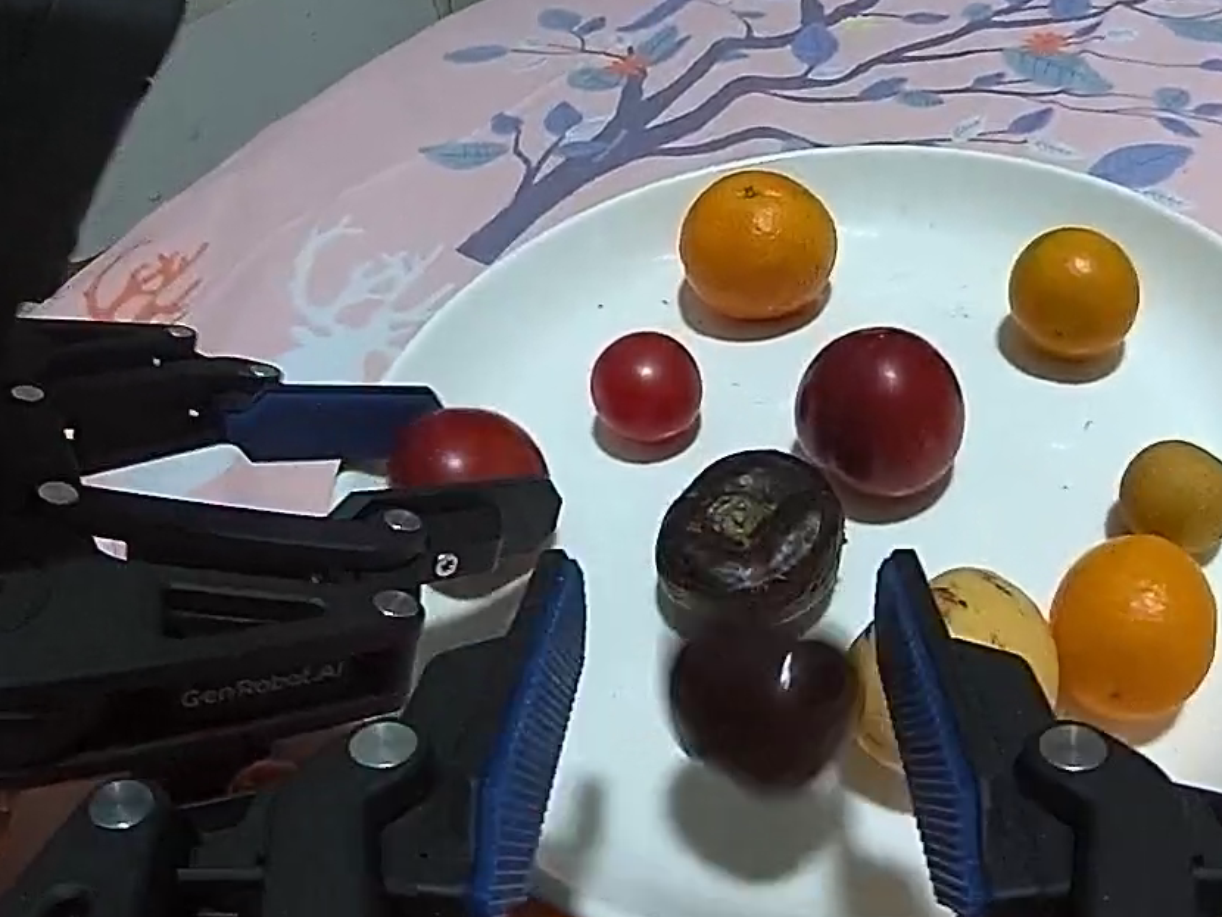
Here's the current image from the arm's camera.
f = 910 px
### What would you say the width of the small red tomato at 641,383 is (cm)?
That'd be about 2.9 cm.

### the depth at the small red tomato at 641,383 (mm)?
232 mm or so.

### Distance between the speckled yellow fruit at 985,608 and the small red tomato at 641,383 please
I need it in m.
approx 0.113 m

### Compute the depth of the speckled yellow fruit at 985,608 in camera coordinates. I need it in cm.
Looks like 15.0 cm.

